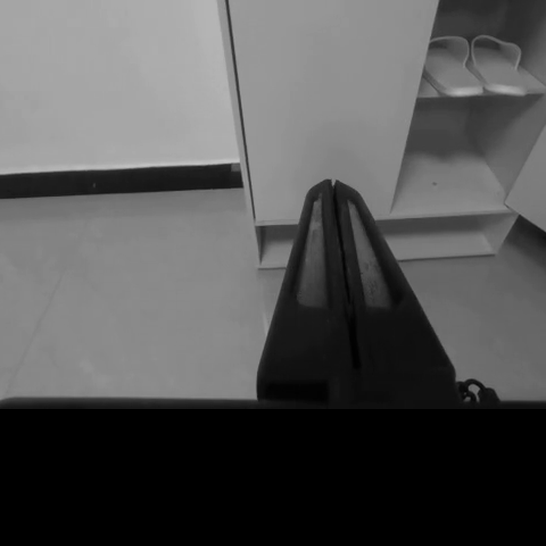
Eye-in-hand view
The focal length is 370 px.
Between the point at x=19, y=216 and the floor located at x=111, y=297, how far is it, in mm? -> 413 millimetres
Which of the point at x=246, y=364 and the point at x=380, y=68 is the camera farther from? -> the point at x=246, y=364
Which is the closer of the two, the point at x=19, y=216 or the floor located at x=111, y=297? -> the floor located at x=111, y=297
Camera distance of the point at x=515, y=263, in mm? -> 859 millimetres
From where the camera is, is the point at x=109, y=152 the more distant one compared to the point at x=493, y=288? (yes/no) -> yes
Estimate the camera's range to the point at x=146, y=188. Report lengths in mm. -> 1083 millimetres
